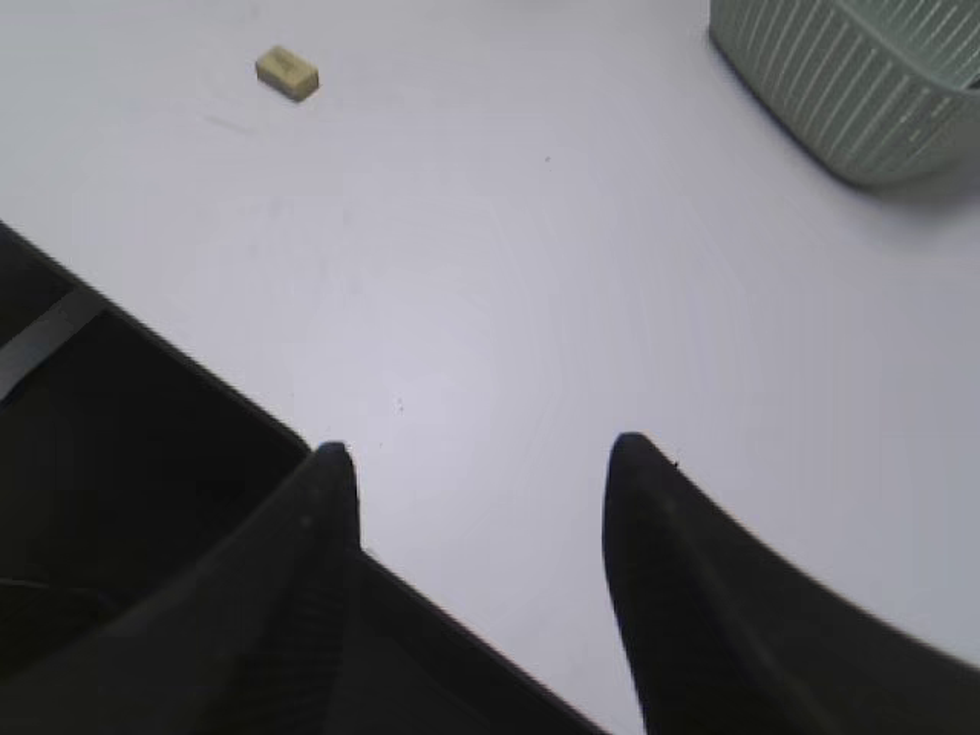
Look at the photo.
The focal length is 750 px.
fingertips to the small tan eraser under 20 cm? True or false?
False.

